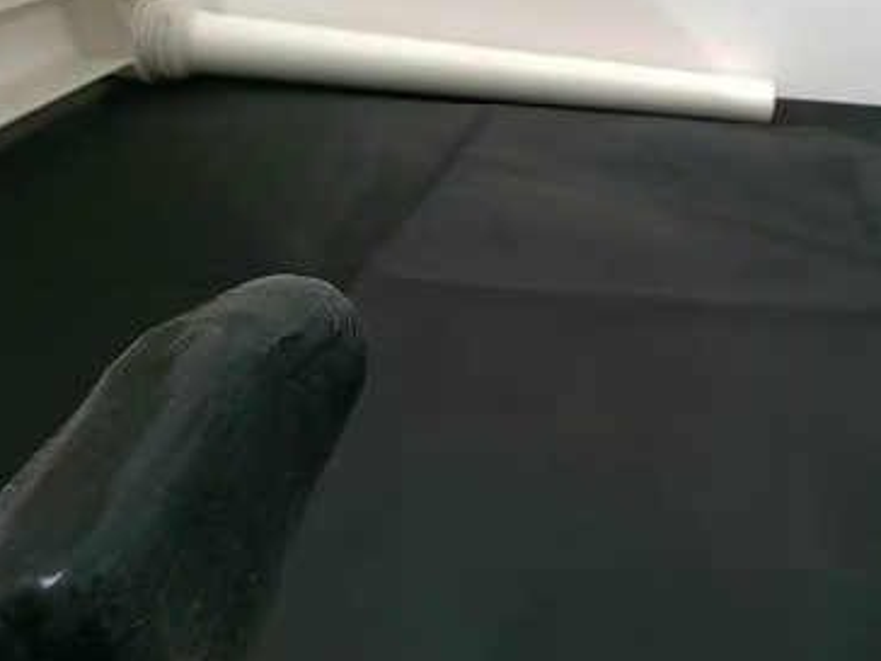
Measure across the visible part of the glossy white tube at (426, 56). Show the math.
True size ≈ 38.7 cm
Endpoints: (135, 35), (769, 82)
Apparent size = √((769 − 135)² + (82 − 35)²) = 636 px
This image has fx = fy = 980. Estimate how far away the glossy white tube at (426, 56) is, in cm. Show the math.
Depth = focal length × true size ÷ apparent size = 980 × 38.7 ÷ 636 = 59.6 cm
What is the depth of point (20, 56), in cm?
47.8
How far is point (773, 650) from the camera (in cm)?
20.4
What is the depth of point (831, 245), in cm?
41.3
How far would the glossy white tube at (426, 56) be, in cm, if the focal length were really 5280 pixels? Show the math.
Depth = focal length × true size ÷ apparent size = 5280 × 38.7 ÷ 636 = 321.3 cm
